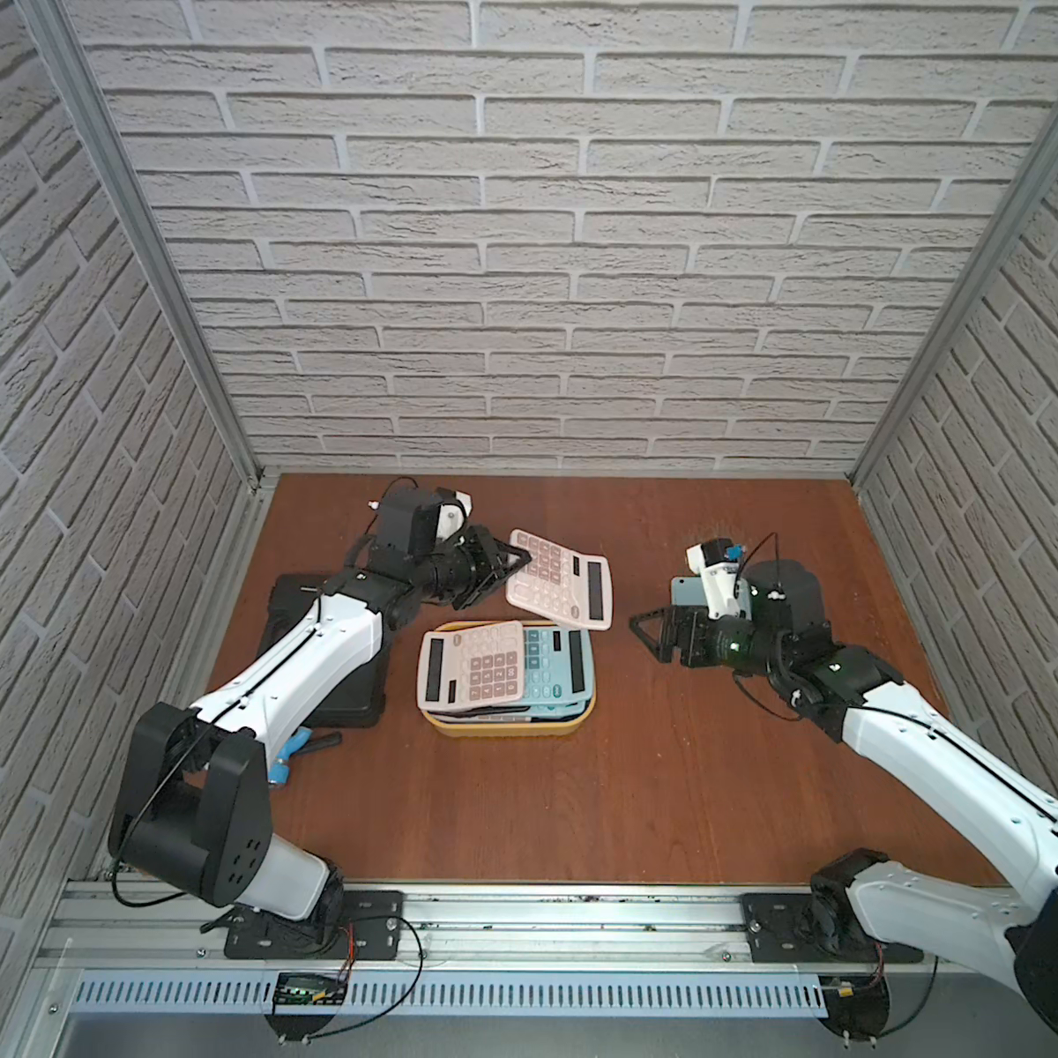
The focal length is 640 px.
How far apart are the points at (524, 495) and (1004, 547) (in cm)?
75.1
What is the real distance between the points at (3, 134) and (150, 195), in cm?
21.4
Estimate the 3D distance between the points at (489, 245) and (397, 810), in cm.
79.6
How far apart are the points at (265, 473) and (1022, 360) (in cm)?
125.4
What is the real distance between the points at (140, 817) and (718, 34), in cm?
95.5
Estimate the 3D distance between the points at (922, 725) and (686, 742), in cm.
41.5
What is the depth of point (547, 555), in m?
0.857
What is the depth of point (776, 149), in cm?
82.8
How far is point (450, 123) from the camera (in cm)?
80.1
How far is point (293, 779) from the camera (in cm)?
86.1
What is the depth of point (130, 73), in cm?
76.1
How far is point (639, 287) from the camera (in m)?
0.974
